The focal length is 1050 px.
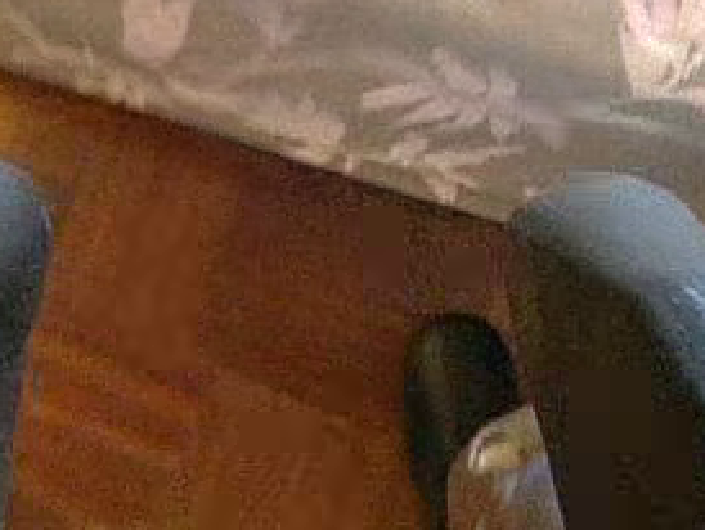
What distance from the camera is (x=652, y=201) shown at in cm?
9.4

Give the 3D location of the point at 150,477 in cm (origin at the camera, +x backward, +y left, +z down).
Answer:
(-70.5, 13.8, 14.4)

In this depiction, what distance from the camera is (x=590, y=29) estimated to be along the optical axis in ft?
0.980

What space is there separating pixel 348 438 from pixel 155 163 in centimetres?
22.4

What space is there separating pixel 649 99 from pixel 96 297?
46.2cm

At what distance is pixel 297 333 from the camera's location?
0.700 m

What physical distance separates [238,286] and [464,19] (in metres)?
0.410

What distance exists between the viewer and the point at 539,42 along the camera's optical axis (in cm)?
31.2

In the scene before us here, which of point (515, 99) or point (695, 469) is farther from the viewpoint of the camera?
point (515, 99)

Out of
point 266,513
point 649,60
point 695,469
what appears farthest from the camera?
point 266,513

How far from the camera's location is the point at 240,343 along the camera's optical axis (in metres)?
0.697

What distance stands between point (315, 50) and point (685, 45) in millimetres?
122

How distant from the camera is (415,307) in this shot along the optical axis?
0.702 meters

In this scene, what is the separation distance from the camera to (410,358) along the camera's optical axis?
0.690 metres

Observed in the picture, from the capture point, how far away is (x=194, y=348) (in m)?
0.698

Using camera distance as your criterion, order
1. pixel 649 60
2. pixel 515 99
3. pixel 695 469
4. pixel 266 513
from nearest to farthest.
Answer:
1. pixel 695 469
2. pixel 649 60
3. pixel 515 99
4. pixel 266 513

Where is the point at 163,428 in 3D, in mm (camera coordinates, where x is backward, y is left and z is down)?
(-702, 129, 110)

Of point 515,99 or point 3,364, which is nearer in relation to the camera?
point 3,364

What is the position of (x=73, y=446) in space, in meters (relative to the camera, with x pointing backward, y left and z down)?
(-0.702, 0.192, 0.124)

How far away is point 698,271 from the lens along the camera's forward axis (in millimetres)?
81

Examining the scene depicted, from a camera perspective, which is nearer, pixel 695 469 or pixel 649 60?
pixel 695 469

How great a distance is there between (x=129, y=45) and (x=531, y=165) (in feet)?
0.518

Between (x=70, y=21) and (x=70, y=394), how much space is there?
37.7 cm
